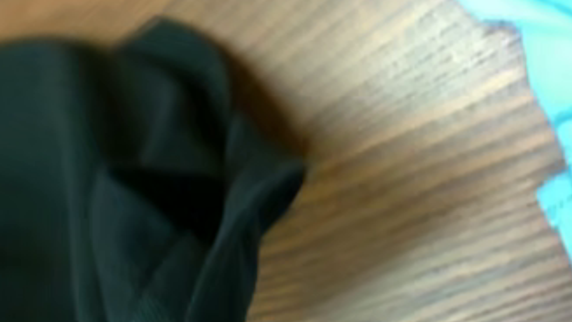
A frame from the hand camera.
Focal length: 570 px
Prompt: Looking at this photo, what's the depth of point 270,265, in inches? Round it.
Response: ~12 inches

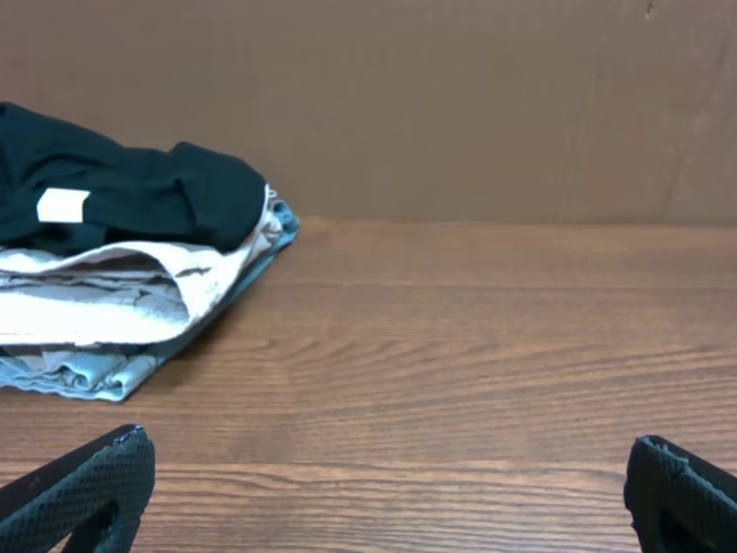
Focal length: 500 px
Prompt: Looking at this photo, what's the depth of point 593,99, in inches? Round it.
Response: ~21 inches

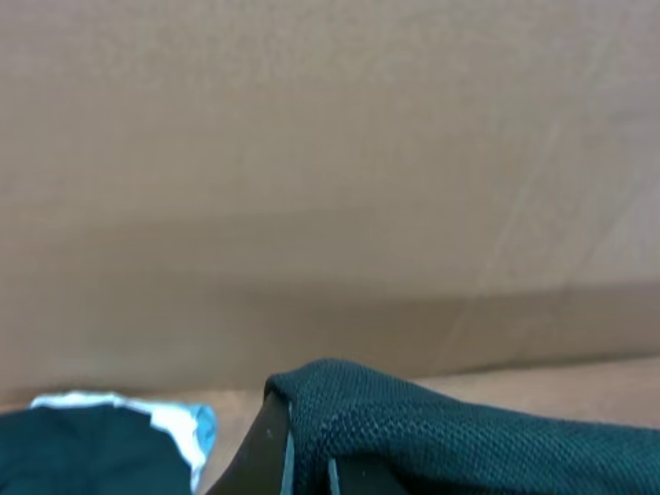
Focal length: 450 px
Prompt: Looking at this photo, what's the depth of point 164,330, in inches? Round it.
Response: ~20 inches

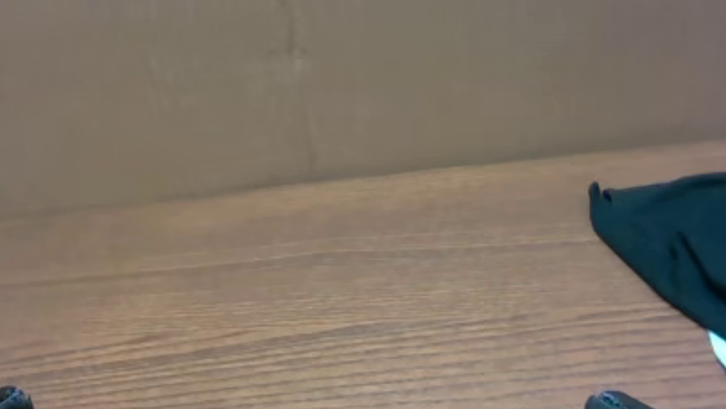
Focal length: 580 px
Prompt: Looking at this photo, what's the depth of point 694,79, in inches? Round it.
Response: ~24 inches

